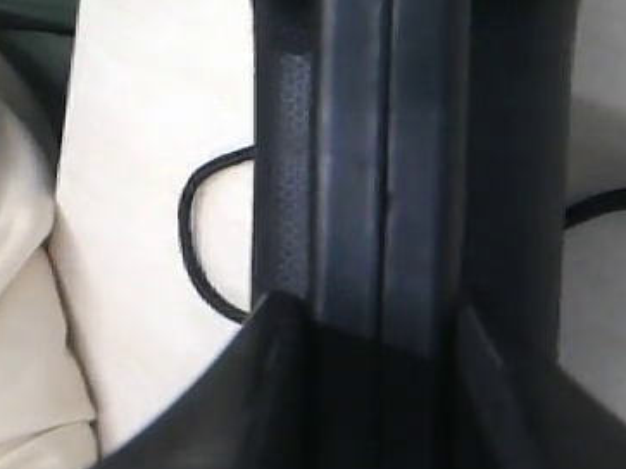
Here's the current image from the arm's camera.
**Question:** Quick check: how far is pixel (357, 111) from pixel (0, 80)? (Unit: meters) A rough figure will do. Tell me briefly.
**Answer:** roughly 0.55 m

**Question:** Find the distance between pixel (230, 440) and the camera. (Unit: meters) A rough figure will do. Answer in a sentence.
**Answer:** It's roughly 0.08 m from the lens.

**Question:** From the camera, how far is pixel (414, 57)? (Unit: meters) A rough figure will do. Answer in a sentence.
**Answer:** It's 0.10 m away.

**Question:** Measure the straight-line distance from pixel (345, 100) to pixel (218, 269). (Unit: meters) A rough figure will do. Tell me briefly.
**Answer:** About 0.35 m apart.

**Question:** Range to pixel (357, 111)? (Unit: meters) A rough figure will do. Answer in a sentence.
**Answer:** It's about 0.10 m away.

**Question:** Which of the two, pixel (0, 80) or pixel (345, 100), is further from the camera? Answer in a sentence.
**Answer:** Pixel (0, 80), it's more distant.

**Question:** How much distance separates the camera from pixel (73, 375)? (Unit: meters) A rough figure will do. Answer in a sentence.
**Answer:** Pixel (73, 375) sits about 0.53 m away.

